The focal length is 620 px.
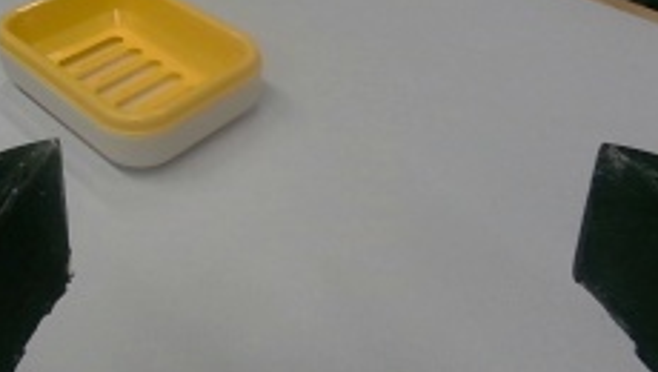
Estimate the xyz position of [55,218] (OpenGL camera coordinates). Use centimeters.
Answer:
(-3.5, -0.4, -7.7)

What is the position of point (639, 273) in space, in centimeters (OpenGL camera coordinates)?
(4.0, -1.1, -8.7)

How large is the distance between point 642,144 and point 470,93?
0.299 ft

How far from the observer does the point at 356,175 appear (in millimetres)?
305

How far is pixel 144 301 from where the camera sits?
0.24m

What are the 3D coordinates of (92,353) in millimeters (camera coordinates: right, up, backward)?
(-87, -62, -225)

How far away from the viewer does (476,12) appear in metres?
0.43

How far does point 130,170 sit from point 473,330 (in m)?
0.17

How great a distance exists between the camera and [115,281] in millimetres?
247

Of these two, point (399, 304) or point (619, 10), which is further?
point (619, 10)

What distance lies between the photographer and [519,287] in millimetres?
270

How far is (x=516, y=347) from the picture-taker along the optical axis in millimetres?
250

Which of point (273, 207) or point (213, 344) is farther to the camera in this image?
point (273, 207)

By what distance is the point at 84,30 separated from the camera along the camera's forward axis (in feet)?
1.13

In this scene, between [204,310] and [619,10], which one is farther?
[619,10]

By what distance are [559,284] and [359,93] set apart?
14.5cm

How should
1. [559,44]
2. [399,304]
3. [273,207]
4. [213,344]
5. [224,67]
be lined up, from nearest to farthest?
[213,344]
[399,304]
[273,207]
[224,67]
[559,44]

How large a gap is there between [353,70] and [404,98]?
0.04 metres

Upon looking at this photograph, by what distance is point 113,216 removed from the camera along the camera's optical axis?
0.888ft

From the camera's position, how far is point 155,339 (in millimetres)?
232

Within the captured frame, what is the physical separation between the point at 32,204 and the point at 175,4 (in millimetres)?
289

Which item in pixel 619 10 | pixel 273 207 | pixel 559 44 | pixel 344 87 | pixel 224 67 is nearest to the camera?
pixel 273 207

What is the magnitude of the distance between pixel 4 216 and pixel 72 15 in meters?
0.32
